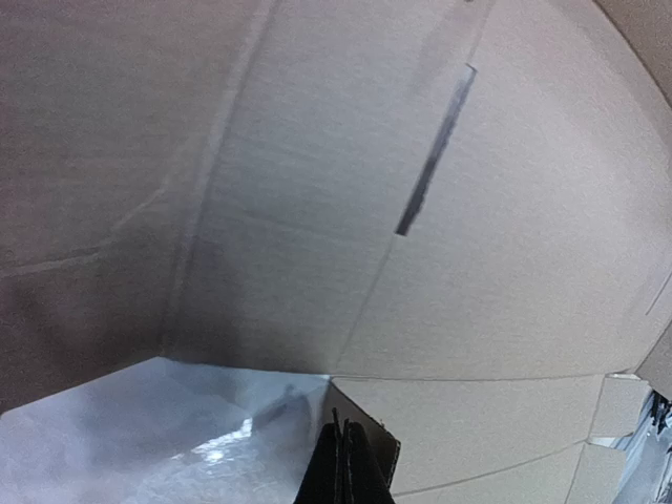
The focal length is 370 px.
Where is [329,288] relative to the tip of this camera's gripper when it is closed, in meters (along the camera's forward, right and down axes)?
(0.028, -0.004, -0.039)

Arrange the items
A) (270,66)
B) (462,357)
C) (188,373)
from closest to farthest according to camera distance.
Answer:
(270,66)
(188,373)
(462,357)

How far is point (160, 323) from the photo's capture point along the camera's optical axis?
4.16 inches

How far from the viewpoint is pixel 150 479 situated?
10.4 cm

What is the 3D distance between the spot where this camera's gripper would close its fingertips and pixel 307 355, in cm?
4.0

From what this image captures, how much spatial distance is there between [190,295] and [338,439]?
0.198 ft

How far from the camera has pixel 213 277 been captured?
107mm

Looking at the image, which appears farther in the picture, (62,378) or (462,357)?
(462,357)

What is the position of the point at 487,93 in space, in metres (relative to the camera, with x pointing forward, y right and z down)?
(0.110, 0.050, -0.053)

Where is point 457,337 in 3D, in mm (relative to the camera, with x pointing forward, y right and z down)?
(156, 53, 38)

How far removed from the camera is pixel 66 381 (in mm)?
94

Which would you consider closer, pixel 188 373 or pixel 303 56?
pixel 303 56

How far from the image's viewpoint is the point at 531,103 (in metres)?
0.117

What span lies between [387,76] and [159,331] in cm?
10.4

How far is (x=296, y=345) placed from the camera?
0.127 m

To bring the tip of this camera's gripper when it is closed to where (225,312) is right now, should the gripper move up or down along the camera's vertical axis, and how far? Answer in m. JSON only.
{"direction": "up", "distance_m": 0.032}

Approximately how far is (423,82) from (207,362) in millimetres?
113

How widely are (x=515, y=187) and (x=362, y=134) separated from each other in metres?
0.068

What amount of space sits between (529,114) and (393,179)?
61mm

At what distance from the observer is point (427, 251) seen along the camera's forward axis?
0.427ft

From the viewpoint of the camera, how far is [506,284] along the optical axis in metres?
0.153

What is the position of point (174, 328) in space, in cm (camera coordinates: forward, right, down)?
(10.8, -5.1, 2.4)

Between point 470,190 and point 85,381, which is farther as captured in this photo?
point 470,190

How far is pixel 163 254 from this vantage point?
0.099 m

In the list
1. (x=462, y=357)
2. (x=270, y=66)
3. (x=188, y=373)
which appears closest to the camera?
(x=270, y=66)

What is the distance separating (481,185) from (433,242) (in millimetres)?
27

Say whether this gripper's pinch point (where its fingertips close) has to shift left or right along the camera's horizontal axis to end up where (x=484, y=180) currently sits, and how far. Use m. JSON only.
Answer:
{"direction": "right", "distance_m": 0.052}
